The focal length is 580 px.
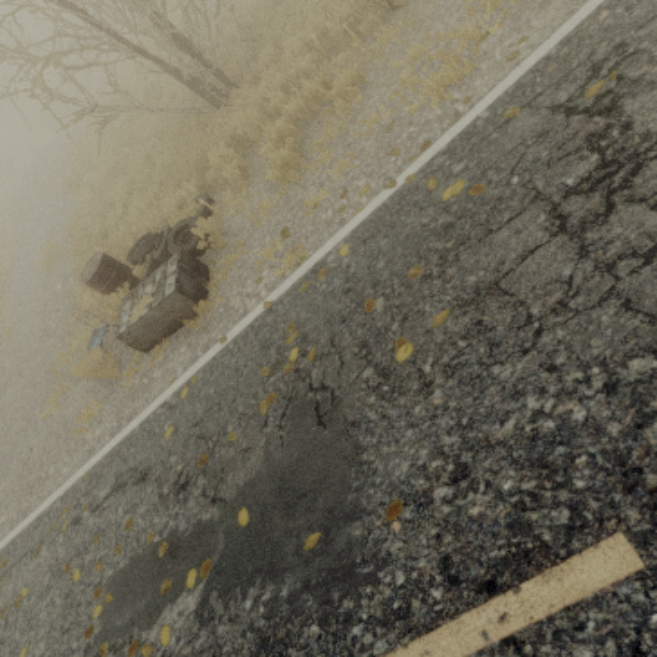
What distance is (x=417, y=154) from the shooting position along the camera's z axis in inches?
223

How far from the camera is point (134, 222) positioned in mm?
9749

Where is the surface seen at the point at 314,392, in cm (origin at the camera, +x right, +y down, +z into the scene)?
(-14, 53, 493)

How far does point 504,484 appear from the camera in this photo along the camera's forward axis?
3547 millimetres

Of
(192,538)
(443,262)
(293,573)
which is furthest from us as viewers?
(192,538)

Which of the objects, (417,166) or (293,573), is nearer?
(293,573)

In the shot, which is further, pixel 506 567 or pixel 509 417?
pixel 509 417

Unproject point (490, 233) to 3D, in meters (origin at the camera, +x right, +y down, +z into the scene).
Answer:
(1.16, -0.72, 4.51)

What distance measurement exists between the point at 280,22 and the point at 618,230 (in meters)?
8.15

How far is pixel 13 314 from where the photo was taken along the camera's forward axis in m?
14.2

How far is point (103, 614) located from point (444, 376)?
13.0 feet

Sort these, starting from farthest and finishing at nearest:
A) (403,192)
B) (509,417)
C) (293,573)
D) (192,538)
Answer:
(403,192), (192,538), (293,573), (509,417)

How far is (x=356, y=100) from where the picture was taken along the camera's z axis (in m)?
7.06

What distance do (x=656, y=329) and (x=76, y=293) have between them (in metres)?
10.4

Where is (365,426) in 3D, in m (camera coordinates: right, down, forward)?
(0.24, 0.71, 4.39)

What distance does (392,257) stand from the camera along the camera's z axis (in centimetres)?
512

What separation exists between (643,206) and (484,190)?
1.21 m

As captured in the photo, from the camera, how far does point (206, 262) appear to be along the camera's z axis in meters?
7.84

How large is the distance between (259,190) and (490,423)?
5094 millimetres

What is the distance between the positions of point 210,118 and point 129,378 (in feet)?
16.5

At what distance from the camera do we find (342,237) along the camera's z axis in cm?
580

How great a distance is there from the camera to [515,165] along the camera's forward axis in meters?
4.69
